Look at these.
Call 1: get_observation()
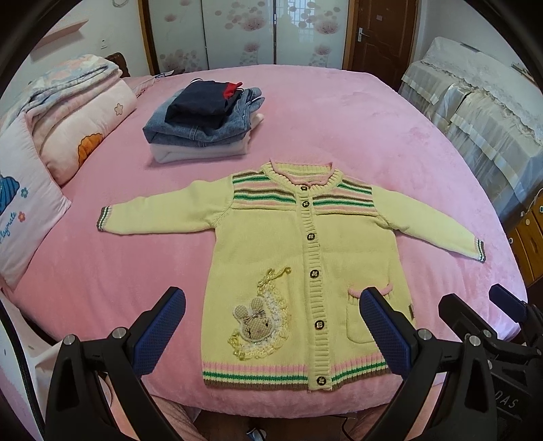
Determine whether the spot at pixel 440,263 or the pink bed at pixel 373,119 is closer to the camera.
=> The spot at pixel 440,263
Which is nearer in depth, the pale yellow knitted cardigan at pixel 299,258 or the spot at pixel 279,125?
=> The pale yellow knitted cardigan at pixel 299,258
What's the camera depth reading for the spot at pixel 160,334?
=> 7.6 cm
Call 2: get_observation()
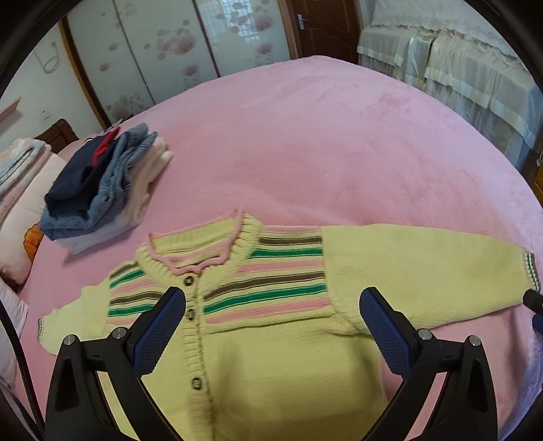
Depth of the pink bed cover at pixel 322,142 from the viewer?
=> 32.0 cm
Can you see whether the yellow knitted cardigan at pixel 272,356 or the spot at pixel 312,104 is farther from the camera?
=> The spot at pixel 312,104
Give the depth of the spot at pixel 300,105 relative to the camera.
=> 43.9 cm
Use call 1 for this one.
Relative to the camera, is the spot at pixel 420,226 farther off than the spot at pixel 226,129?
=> No
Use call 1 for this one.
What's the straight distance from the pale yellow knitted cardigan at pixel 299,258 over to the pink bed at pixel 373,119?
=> 62.6 cm
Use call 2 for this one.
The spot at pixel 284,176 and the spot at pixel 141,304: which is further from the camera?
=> The spot at pixel 284,176
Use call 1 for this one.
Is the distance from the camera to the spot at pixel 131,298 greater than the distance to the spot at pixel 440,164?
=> No
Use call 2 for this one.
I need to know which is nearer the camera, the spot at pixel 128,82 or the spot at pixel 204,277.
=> The spot at pixel 204,277
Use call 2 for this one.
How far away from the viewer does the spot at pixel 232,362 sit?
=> 15.1 cm
